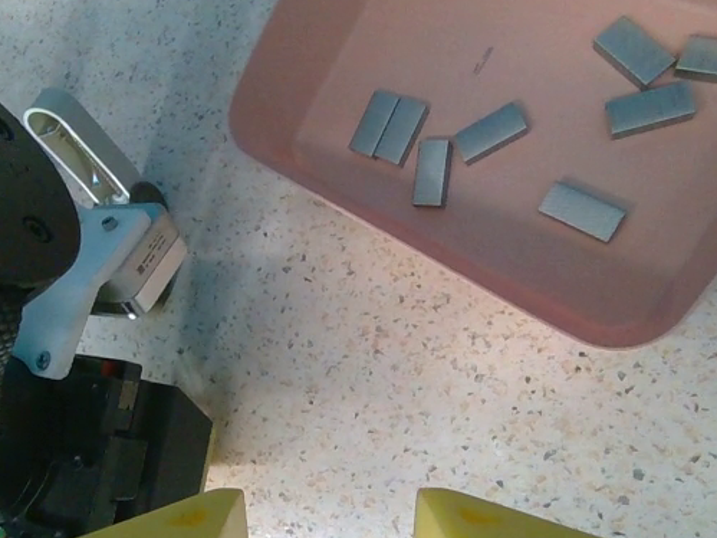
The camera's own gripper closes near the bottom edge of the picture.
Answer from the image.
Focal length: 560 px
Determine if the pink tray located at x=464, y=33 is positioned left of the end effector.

No.

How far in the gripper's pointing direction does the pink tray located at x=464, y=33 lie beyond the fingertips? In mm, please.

189 mm.

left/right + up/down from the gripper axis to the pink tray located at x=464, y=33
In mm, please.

Right 57 mm; up 71 mm.

